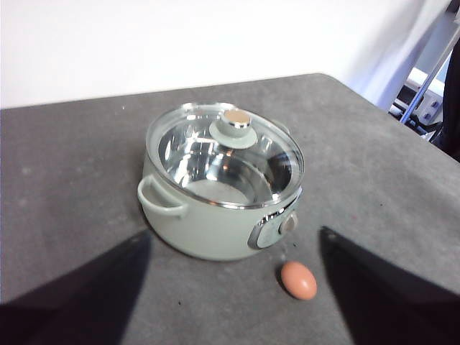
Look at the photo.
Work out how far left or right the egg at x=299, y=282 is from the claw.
right by 90mm
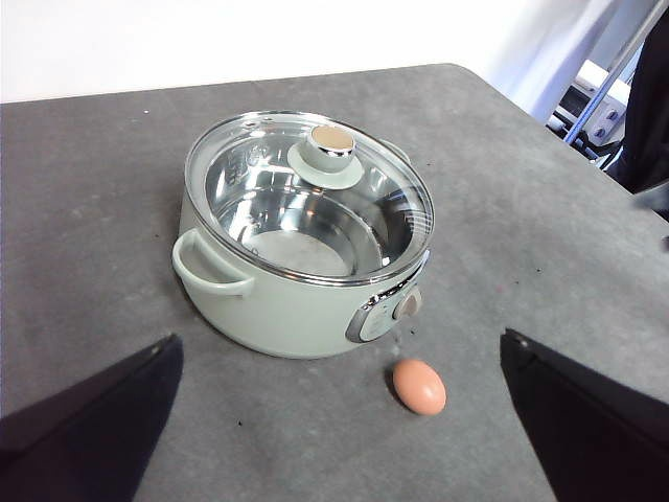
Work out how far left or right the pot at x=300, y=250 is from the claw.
left by 50mm
